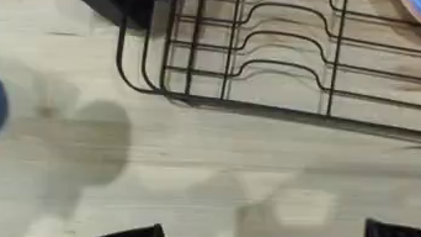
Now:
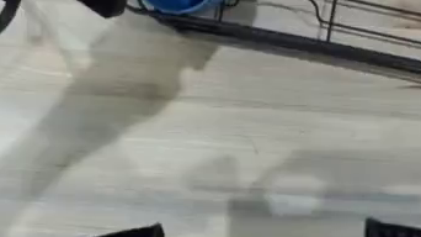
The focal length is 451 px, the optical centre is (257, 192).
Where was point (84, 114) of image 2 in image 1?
[92, 181]
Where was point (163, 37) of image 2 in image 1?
[168, 105]
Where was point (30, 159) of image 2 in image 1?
[39, 227]
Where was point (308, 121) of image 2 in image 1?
[312, 184]
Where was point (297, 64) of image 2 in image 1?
[300, 128]
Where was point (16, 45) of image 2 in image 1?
[27, 116]
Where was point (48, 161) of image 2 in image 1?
[57, 228]
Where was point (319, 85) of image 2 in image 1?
[322, 148]
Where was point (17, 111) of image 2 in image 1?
[27, 180]
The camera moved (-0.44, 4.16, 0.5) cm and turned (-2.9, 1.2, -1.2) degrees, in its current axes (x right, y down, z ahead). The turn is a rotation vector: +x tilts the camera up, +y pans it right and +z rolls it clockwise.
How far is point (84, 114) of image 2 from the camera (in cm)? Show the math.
Match in image 1: (92, 181)
Lens distortion: small
With the camera's turn undone = (92, 181) rotated by (2.9, -1.2, 1.2) degrees = (81, 154)
Disparity in y = 154 - 114 = 40 px
Pixels from centre = 154 - 192 = -38 px
Depth = (focal length · move down - pixels from centre · move ahead) / disparity = (451 · 4.16 - (-38) · 0.5) / 40 = (1876.16 - (-19)) / 40 = 1895.16 / 40 = 47.4 cm
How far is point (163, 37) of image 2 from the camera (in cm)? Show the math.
Match in image 1: (168, 105)
Lens distortion: small
With the camera's turn undone = (168, 105) rotated by (2.9, -1.2, 1.2) degrees = (159, 79)
Disparity in y = 79 - 37 = 42 px
Pixels from centre = 79 - 192 = -113 px
Depth = (focal length · move down - pixels from centre · move ahead) / disparity = (451 · 4.16 - (-113) · 0.5) / 42 = (1876.16 - (-56.5)) / 42 = 1932.66 / 42 = 46.0 cm
